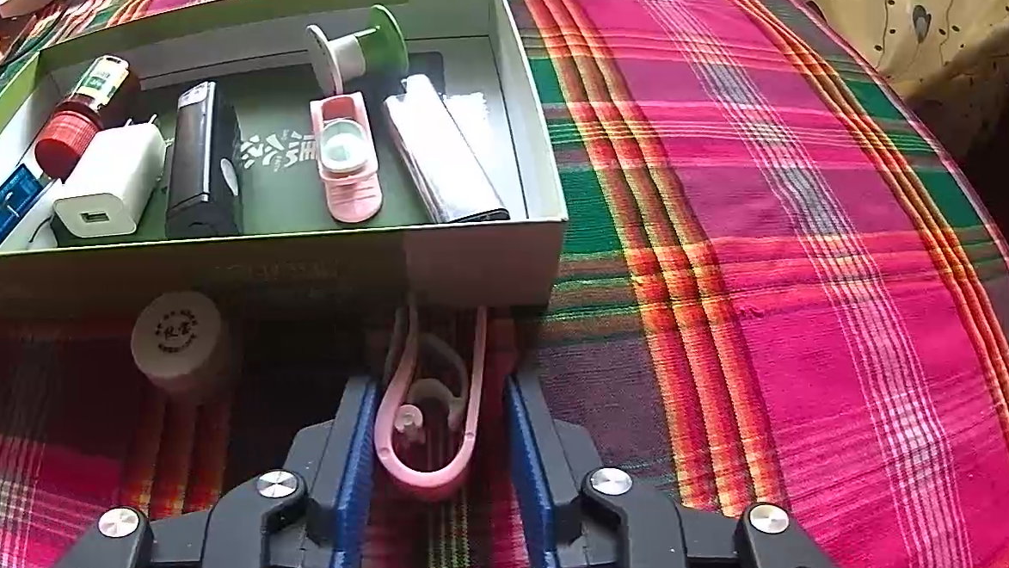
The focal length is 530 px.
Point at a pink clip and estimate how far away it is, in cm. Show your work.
Location: (346, 155)
Endpoints: (317, 163), (375, 154)
Size in pixels = √((375 − 317)² + (163 − 154)²) = 59 px
Real size ≈ 1.7 cm
Distance from the camera = focal length × real size ÷ size in pixels = 530 × 1.7 ÷ 59 = 15.3 cm
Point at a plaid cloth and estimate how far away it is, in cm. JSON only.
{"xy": [790, 311], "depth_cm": 13.6}
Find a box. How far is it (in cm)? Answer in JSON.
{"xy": [293, 260], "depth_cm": 12.3}
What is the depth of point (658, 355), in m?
0.13
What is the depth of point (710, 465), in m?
0.11
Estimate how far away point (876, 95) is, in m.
0.21
